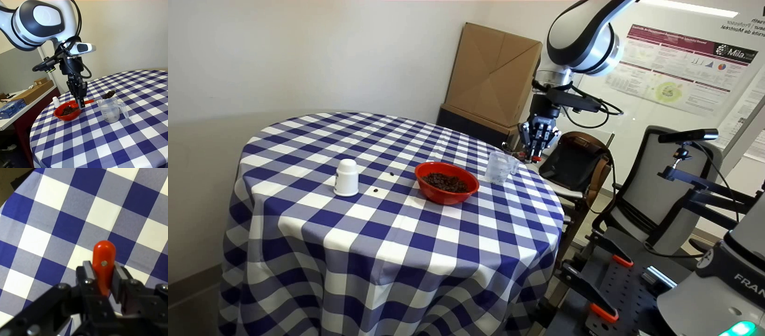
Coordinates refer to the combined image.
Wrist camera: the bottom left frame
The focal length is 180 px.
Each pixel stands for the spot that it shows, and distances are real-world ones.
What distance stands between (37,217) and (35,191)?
0.040 m

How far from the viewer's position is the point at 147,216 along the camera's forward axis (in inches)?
11.70

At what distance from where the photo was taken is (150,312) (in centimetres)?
9.6

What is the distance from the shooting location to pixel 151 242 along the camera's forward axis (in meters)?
0.305

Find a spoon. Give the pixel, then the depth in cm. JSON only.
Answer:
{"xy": [104, 250], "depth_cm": 15.3}

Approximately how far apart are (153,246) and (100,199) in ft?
0.372

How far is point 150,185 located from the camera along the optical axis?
28.9cm

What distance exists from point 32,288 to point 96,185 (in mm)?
203

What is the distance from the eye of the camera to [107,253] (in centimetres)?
15.3

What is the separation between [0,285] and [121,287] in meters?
0.248

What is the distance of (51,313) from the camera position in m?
0.099

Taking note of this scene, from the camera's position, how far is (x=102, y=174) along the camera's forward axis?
28.3 centimetres

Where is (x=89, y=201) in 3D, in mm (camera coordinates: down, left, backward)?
(-80, -8, -289)

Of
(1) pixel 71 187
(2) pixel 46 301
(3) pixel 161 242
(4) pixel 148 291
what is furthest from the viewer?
(3) pixel 161 242

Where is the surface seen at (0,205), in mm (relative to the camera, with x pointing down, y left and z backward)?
(-267, 475, -1003)

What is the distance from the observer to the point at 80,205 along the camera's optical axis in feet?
0.950

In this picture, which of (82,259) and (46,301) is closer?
(46,301)

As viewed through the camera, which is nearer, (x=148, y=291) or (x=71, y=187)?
(x=148, y=291)
